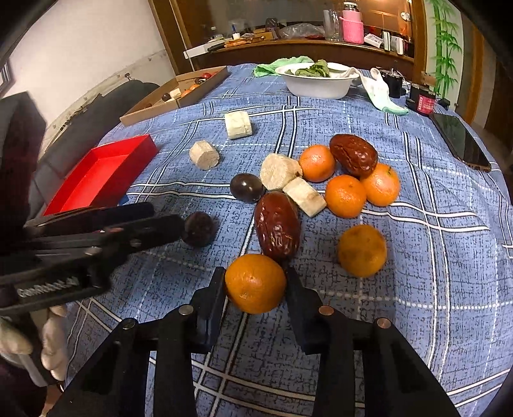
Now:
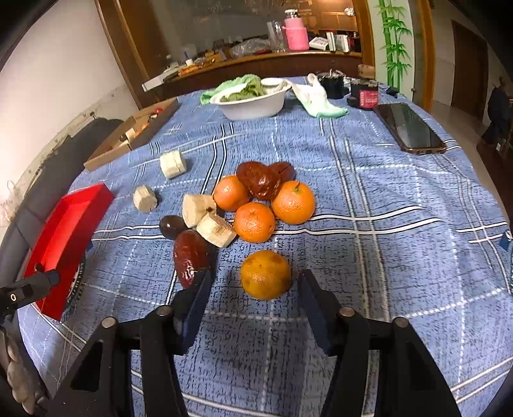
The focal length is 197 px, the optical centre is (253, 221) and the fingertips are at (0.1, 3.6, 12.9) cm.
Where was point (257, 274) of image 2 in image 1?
[364, 248]
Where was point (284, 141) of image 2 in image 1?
[361, 125]
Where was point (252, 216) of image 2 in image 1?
[350, 189]
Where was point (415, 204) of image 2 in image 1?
[471, 211]
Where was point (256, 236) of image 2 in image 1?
[351, 210]
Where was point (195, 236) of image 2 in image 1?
[286, 199]
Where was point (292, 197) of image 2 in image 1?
[385, 178]
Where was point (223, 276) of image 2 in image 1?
[309, 247]
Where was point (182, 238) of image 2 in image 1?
[270, 199]
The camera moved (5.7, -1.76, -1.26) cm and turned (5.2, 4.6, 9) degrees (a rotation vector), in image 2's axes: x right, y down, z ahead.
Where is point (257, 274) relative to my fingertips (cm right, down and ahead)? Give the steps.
Match in image 1: (364, 248)
Lens distortion: too large to triangulate
Depth by eye ≈ 11.7 cm
Right of the camera = (x - centre x) · depth / focal length = (257 - 253) · 11.7 / 197 = 0.2 cm
Down from the camera = (y - centre y) · depth / focal length = (274 - 221) · 11.7 / 197 = 3.1 cm
From the fingertips = (right, down, depth) - fingertips = (0.2, 3.1, 11.7) - (0.1, 3.6, 12.9) = (0.1, -0.5, -1.2) cm
Would closing now pinch that exact spot? yes
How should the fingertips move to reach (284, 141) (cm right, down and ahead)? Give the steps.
Match in image 1: (361, 125)
Lens distortion: too large to triangulate
Depth by eye ≈ 22.1 cm
Right of the camera ≈ 3.8 cm
Down from the camera ≈ -9.6 cm
From the fingertips = (right, down, depth) - fingertips = (3.8, -9.6, 22.1) - (0.1, 3.6, 12.9) = (3.7, -13.2, 9.2) cm
Would closing now pinch that exact spot? no
